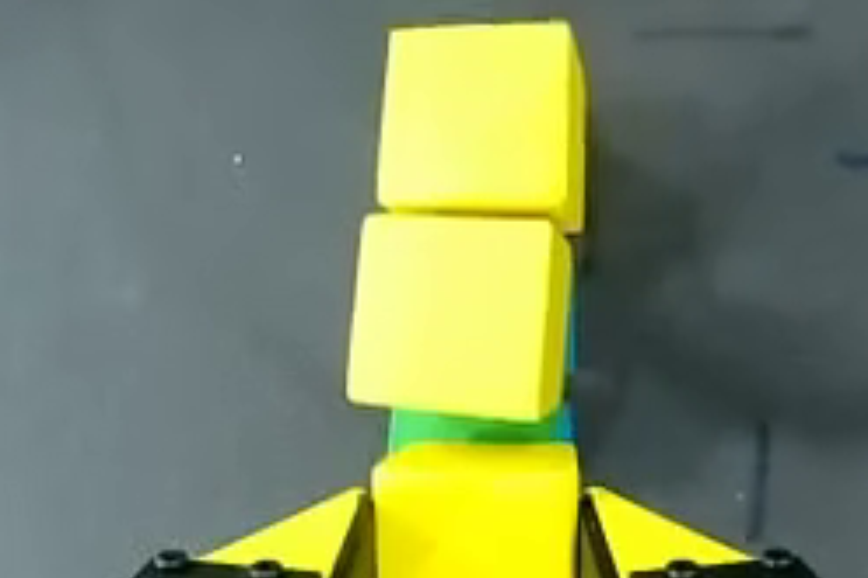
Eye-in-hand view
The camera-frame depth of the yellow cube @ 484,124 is 4.5 in.
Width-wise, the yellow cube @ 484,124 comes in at 1.3 in.
